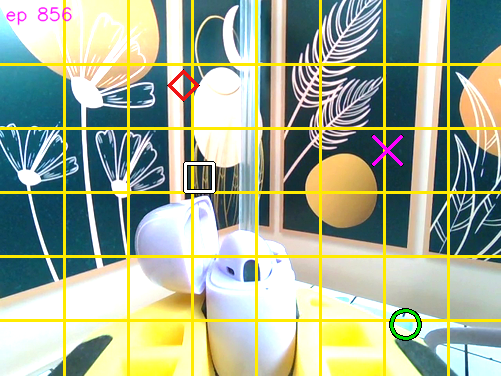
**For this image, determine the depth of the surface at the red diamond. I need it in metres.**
0.673 m

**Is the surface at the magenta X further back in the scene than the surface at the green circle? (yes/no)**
yes

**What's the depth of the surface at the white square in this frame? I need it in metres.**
0.734 m

